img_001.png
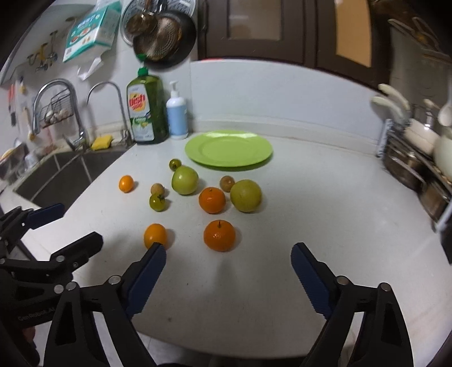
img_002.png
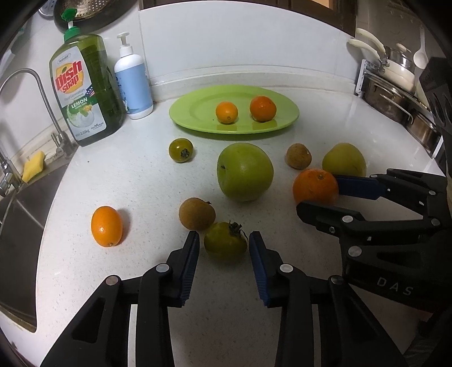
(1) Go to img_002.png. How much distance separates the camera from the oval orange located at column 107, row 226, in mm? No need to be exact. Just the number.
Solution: 115
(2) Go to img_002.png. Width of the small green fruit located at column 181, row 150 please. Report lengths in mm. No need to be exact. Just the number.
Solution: 28
